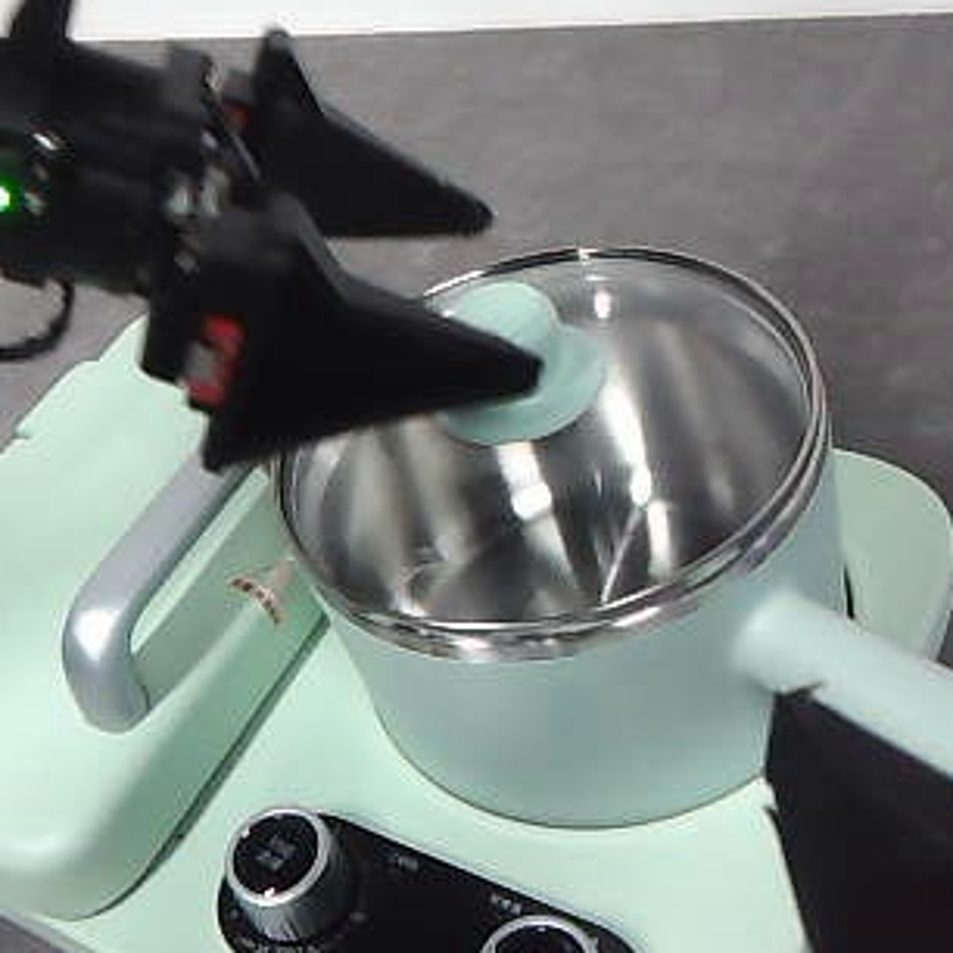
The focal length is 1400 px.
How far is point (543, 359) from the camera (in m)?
0.377
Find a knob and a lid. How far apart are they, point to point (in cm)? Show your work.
Knob: pixel (288, 864), depth ≈ 40.5 cm
Lid: pixel (680, 418), depth ≈ 39.3 cm
Difference across the image ≈ 16.9 cm
Depth difference = 40.5 - 39.3 = 1.2 cm
Total distance = sqrt(difference across the image^2 + depth difference^2) = sqrt(16.9^2 + 1.2^2) = 16.9 cm
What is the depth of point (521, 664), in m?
0.360
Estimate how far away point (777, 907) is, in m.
0.367
